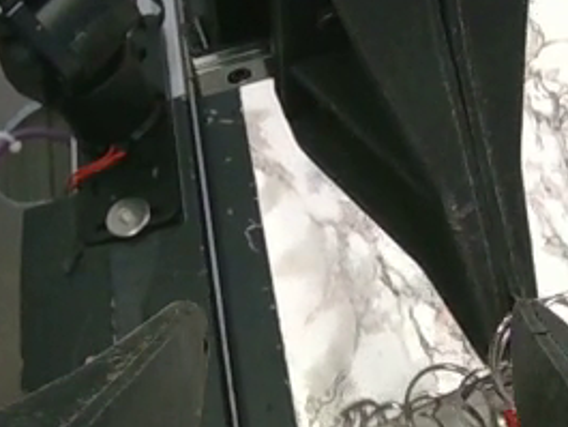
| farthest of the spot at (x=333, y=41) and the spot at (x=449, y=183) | The spot at (x=333, y=41) |
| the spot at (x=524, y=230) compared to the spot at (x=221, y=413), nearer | The spot at (x=524, y=230) |
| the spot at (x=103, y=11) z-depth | 51.7 cm |
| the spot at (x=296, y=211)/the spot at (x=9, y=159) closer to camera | The spot at (x=296, y=211) |
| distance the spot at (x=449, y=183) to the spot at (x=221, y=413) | 34.7 cm |
